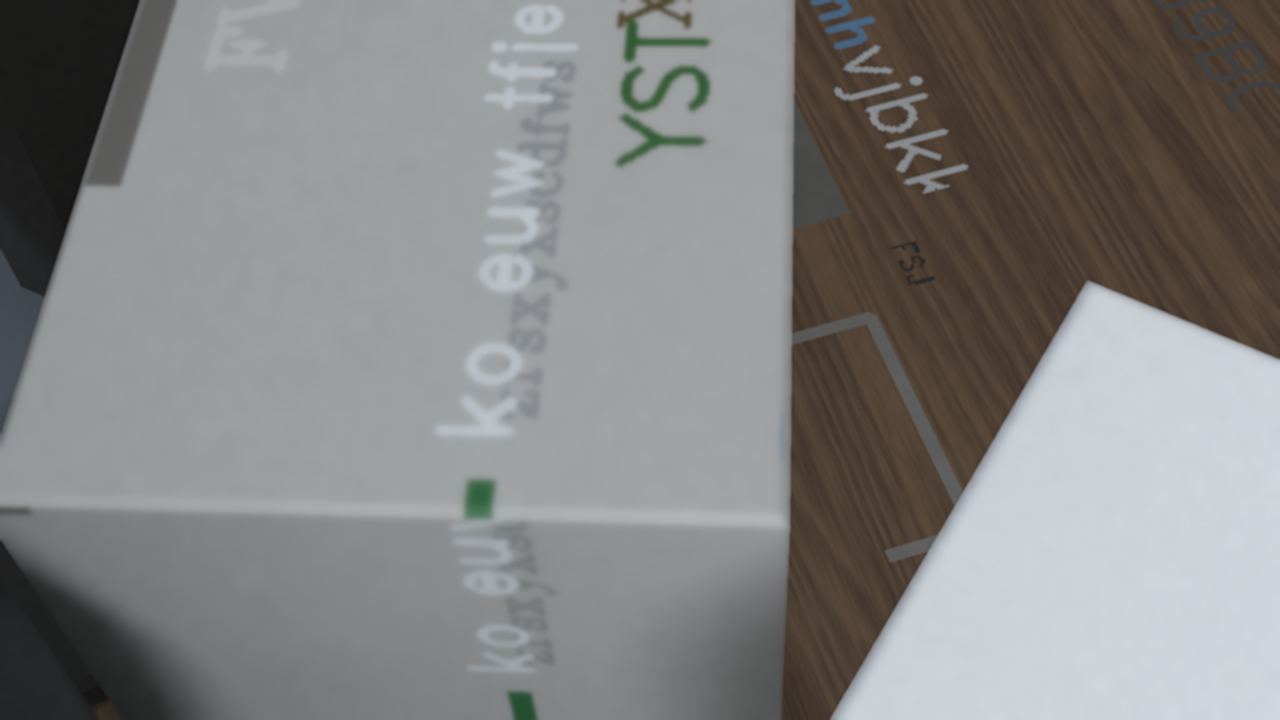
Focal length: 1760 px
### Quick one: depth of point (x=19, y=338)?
15.3in

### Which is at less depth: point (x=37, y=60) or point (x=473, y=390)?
point (x=473, y=390)

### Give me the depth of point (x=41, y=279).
15.3in

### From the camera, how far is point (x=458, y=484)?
5.6in

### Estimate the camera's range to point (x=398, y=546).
5.7in

